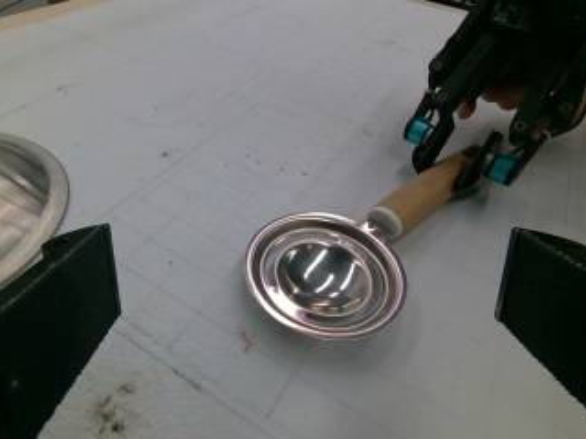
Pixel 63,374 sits 2.7 inches from the camera.
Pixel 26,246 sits 7.1 inches from the camera.
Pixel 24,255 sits 7.0 inches from the camera.
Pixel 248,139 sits 10.7 inches from the camera.
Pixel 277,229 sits 7.9 inches from the camera.
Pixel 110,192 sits 8.6 inches from the camera.
